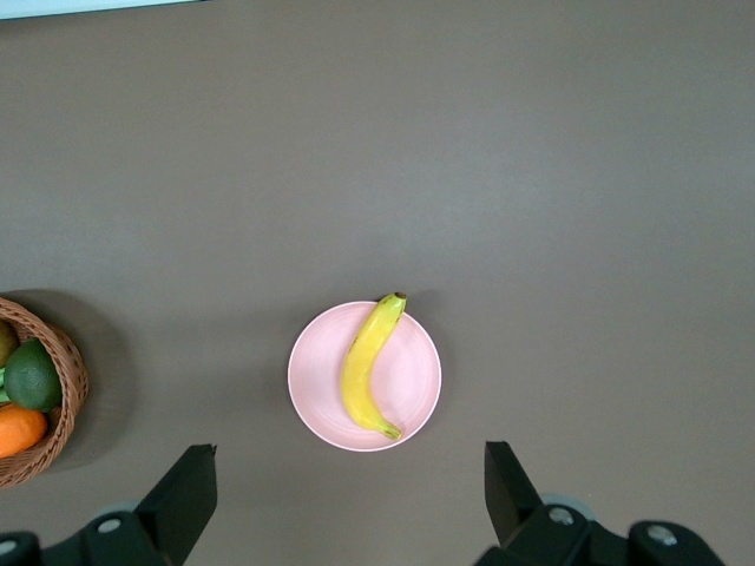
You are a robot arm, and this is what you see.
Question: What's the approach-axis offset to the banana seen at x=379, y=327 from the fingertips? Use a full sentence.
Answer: Along where the gripper points, the separation between its tips and the banana seen at x=379, y=327 is 15.5 inches.

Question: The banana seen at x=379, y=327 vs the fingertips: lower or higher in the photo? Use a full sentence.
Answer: In the photo, the banana seen at x=379, y=327 appears higher than the fingertips.

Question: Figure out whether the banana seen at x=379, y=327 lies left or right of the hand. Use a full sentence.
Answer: In this image, the banana seen at x=379, y=327 sits on the gripper's right.

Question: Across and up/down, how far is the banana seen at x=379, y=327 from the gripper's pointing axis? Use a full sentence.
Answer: To line the gripper up with the banana seen at x=379, y=327 in its own frame, it should move 0.5 inches right and 1.5 inches down.

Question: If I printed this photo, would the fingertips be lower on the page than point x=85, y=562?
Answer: No.

